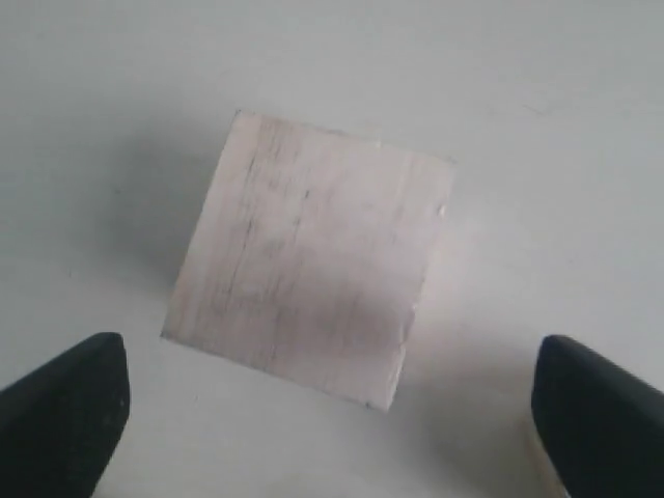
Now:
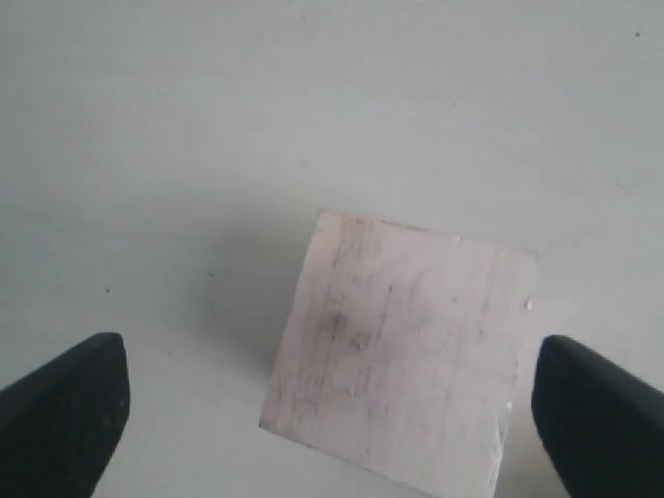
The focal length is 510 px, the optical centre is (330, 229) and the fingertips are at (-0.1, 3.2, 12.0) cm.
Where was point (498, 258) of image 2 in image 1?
[415, 164]
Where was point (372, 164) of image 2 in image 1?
[296, 79]
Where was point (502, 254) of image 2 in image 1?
[420, 160]
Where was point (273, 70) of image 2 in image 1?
out of view
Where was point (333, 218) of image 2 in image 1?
[251, 118]
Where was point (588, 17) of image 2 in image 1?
out of view
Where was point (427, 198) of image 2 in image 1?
[351, 117]
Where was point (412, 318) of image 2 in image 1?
[327, 223]
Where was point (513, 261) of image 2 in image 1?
[429, 167]
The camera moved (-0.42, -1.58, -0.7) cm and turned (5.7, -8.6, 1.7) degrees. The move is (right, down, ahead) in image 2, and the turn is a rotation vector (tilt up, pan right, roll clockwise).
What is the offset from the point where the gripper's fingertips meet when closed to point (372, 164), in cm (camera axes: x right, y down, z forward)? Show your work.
Match in image 1: (296, 79)
Lens distortion: small
Corrected for the turn = (296, 79) rotated by (-5.7, 8.6, -1.7) degrees = (369, 133)
Disparity in y = 133 − 164 = -31 px
Pixels from centre = 133 − 229 = -96 px
Depth = (focal length × move down − pixels from centre × move ahead) ÷ disparity = (510 × (-1.58) − (-96) × (-0.7)) ÷ (-31) = (-805.8 − 67.2) ÷ (-31) = -873 ÷ (-31) = 28.2 cm
Right of the camera = (x − centre x) × depth ÷ focal length = (372 − 330) × 28.2 ÷ 510 = 2.3 cm
Down from the camera = (y − centre y) × depth ÷ focal length = (164 − 229) × 28.2 ÷ 510 = -3.6 cm
From the fingertips = (right, down, depth) − fingertips = (2.3, -3.6, 28.2) − (-0.1, 3.2, 12.0) = (2.4, -6.8, 16.2) cm
Between the fingers? no
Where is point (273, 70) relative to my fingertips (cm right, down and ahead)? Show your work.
Match in image 1: out of view, so can't triangulate
Depth ≈ 30.8 cm
Right of the camera = (x − centre x) × depth ÷ focal length = (273 − 330) × 30.8 ÷ 510 = -3.4 cm
Down from the camera = (y − centre y) × depth ÷ focal length = (70 − 229) × 30.8 ÷ 510 = -9.6 cm
From the fingertips = (right, down, depth) − fingertips = (-3.4, -9.6, 30.8) − (-0.1, 3.2, 12.0) = (-3.3, -12.8, 18.8) cm
Between the fingers? no
